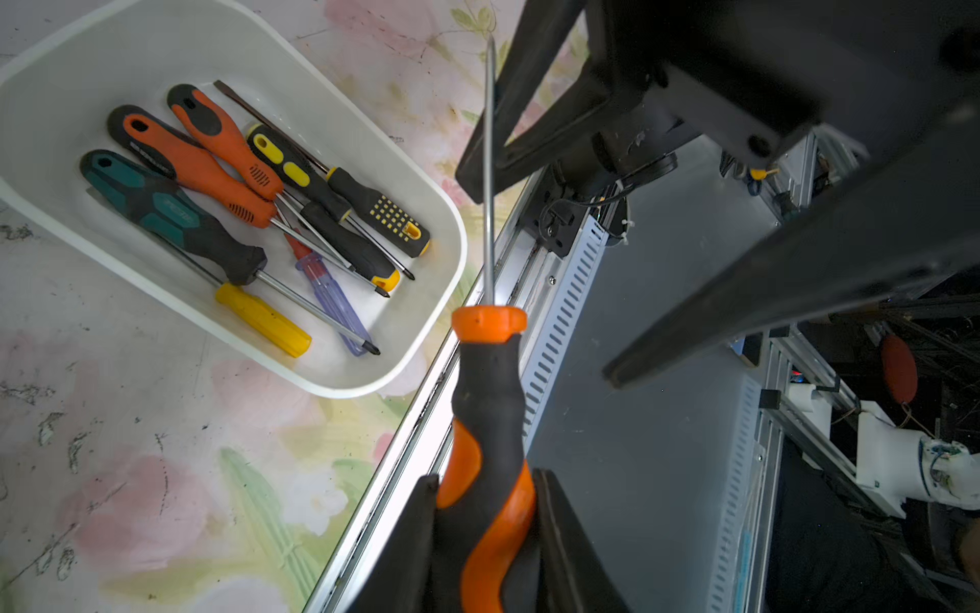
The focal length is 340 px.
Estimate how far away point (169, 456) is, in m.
0.227
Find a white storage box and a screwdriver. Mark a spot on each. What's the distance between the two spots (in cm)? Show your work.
White storage box: pixel (138, 47), depth ≈ 21.1 cm
Screwdriver: pixel (141, 192), depth ≈ 20.9 cm
Difference across the image ≈ 8.5 cm
Depth difference = 21.1 − 20.9 = 0.2 cm
Total distance = √(difference across the image² + depth difference²) = √(8.5² + 0.2²) = 8.5 cm
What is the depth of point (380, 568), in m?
0.063
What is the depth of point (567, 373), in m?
0.381
